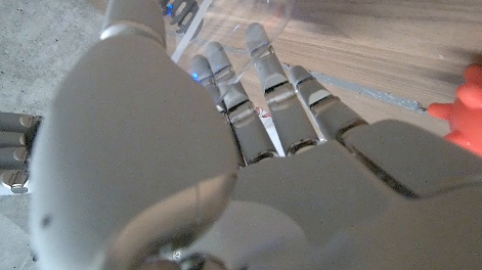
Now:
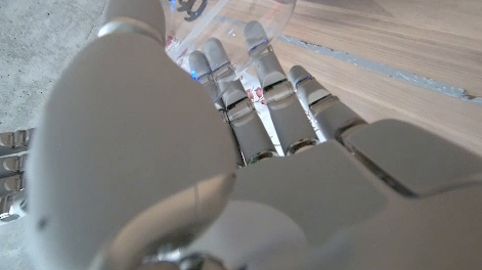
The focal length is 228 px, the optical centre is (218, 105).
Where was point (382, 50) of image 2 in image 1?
[348, 69]
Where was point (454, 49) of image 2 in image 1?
[400, 65]
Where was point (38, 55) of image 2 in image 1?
[42, 77]
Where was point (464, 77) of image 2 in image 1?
[414, 90]
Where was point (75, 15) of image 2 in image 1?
[81, 42]
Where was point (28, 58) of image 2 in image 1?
[32, 80]
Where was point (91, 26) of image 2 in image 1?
hidden
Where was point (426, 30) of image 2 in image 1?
[376, 48]
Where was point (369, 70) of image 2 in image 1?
[342, 88]
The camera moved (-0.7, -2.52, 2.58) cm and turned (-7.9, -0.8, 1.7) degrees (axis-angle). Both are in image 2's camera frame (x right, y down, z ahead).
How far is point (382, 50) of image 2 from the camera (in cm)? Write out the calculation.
In image 1: (348, 69)
Lens distortion: small
With the camera's turn undone = (348, 69) rotated by (7.9, 0.8, -1.7) degrees = (355, 31)
Disparity in x = 355 - 382 = -27 px
Pixels from centre = 355 - 218 = 137 px
Depth = (focal length · move right - pixels from centre · move ahead) / disparity = (228 · (-0.7) - 137 · 2.58) / (-27) = (-159.6 - 353.46) / (-27) = -513.06 / (-27) = 19.0 cm
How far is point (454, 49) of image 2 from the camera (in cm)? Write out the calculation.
In image 1: (400, 65)
Lens distortion: small
With the camera's turn undone = (400, 65) rotated by (7.9, 0.8, -1.7) degrees = (410, 25)
Disparity in x = 410 - 454 = -44 px
Pixels from centre = 410 - 218 = 192 px
Depth = (focal length · move right - pixels from centre · move ahead) / disparity = (228 · (-0.7) - 192 · 2.58) / (-44) = (-159.6 - 495.36) / (-44) = -654.96 / (-44) = 14.9 cm
